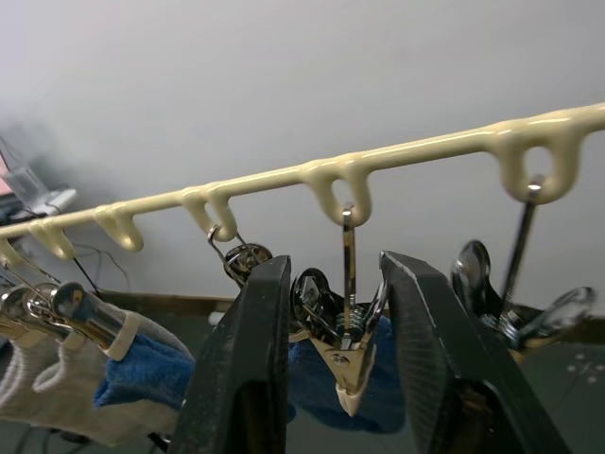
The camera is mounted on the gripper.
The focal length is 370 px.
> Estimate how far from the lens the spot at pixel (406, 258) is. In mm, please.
I'd estimate 98mm.
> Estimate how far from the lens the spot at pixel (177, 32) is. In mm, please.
I'd estimate 736mm.
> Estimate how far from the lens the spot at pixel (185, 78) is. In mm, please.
I'd estimate 787mm.
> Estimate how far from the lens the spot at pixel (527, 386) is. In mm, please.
I'd estimate 61mm.
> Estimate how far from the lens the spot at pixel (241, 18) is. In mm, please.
I'd estimate 685mm.
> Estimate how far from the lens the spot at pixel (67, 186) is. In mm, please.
I'd estimate 1054mm.
